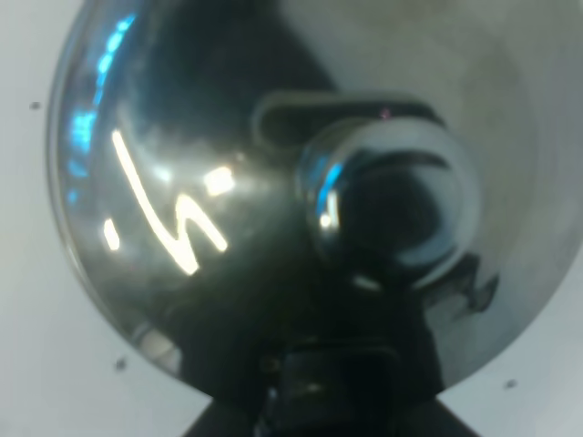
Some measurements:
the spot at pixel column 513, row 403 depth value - 29.1 centimeters.
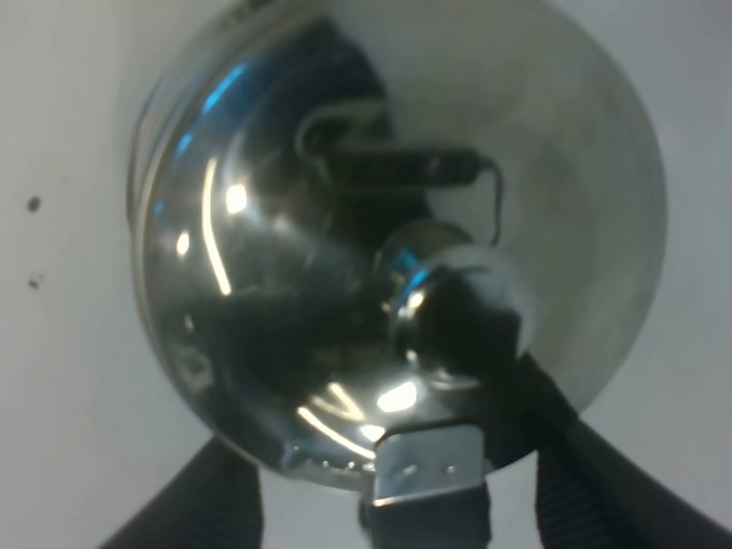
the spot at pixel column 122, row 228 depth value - 18.0 centimeters.
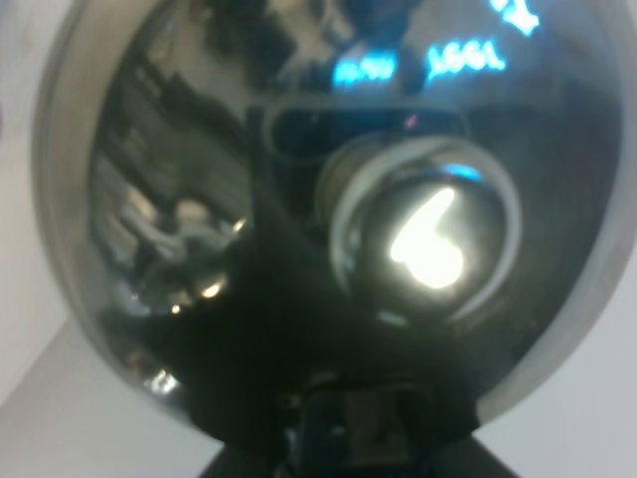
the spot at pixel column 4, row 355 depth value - 36.0 centimeters.
